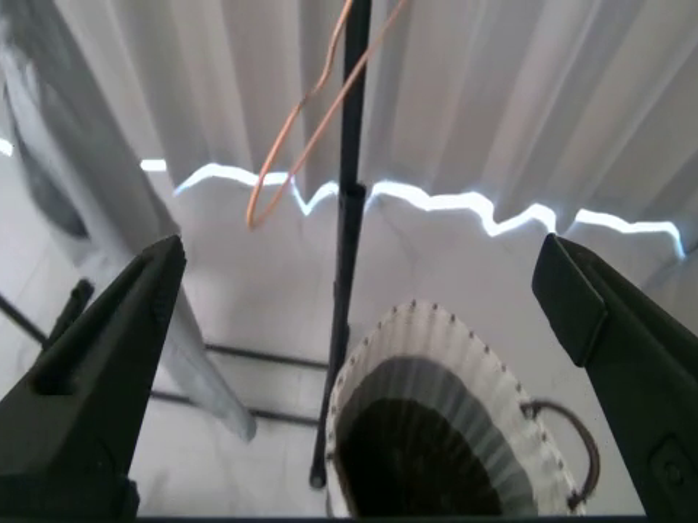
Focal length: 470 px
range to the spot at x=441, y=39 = 106.3 cm
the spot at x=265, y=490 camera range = 103.0 cm
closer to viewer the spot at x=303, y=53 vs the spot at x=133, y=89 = the spot at x=303, y=53
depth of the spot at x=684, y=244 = 143.6 cm
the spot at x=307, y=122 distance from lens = 124.9 cm
